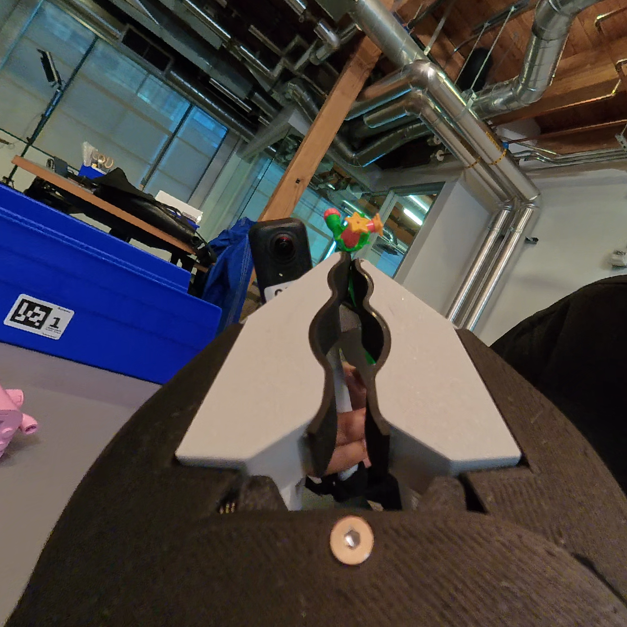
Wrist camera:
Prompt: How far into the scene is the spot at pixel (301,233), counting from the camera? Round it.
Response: 28 cm

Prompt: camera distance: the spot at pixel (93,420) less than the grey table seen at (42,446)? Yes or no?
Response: No

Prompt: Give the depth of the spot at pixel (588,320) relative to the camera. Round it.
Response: 33 cm

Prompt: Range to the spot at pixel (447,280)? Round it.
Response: 338 cm

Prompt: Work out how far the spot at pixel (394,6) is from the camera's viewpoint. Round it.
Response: 268 cm

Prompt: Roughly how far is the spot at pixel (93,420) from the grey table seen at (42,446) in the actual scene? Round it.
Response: 5 cm

